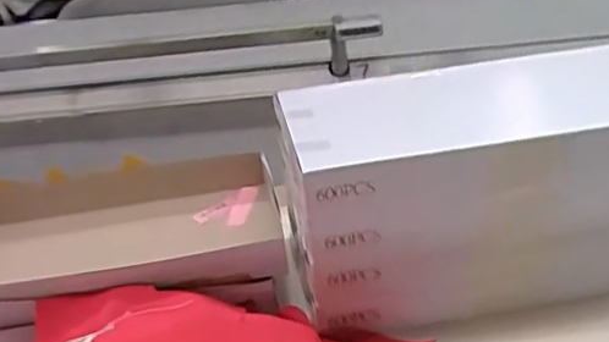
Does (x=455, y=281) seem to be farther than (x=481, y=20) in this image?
No

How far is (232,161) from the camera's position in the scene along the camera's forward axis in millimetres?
708

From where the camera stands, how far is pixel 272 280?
0.59 metres

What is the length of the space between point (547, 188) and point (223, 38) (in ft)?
2.15

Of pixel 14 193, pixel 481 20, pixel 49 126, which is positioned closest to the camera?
pixel 14 193

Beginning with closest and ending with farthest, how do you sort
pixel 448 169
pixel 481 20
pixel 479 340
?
pixel 448 169 → pixel 479 340 → pixel 481 20

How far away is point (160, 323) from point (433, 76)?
30.8cm

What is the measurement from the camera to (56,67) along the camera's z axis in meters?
1.10

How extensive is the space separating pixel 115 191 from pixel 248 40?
454 millimetres

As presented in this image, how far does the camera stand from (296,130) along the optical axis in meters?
0.56

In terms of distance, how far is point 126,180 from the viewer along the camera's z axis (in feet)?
2.38

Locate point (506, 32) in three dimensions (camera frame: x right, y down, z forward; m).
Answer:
(0.349, -0.239, 1.270)

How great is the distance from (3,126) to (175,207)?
0.53 meters

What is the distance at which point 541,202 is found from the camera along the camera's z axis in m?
0.54

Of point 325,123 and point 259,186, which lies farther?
point 259,186

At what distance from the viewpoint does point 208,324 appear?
50.5 cm

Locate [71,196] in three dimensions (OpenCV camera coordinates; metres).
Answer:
(-0.230, 0.025, 0.714)

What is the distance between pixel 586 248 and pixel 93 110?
0.77m

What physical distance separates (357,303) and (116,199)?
0.28 metres

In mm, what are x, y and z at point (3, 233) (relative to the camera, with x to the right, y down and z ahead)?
(-287, 60, 685)

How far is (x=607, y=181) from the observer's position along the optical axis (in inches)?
21.33

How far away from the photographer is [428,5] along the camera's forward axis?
1.24m
